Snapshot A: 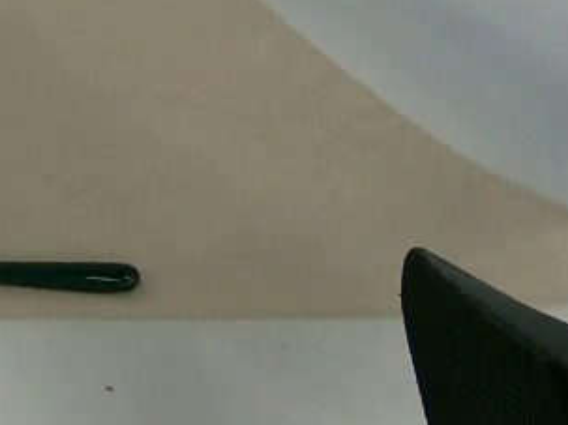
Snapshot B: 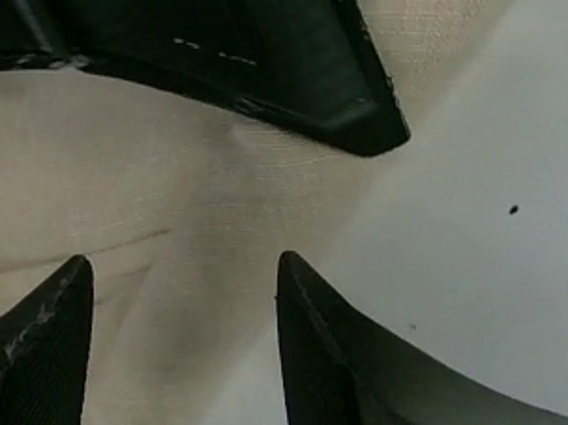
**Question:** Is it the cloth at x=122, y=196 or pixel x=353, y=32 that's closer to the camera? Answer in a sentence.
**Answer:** Pretty sure it's pixel x=353, y=32.

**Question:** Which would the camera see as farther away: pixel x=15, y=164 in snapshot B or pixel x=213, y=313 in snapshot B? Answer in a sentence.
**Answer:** Pixel x=15, y=164 in snapshot B is the more distant one.

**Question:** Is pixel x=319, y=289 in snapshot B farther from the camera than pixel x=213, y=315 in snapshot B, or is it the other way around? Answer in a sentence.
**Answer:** Pixel x=213, y=315 in snapshot B is the more distant one.

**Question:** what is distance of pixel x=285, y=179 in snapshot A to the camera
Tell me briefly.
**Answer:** 37.8 cm.

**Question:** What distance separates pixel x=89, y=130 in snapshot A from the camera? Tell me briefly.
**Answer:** 37.9 cm, roughly.

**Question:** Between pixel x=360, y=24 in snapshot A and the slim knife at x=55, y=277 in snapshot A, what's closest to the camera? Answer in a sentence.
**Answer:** The slim knife at x=55, y=277 in snapshot A is the nearer one.

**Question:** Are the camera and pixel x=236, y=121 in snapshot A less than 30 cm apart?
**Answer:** nope

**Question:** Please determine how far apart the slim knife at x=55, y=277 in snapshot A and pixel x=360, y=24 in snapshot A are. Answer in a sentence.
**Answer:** It comes to 22.3 cm.

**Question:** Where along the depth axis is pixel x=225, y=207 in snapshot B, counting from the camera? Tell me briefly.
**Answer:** Somewhere near 21.8 cm.

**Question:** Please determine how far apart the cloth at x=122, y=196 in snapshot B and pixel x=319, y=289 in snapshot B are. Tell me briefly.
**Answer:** Just about 13.2 cm.

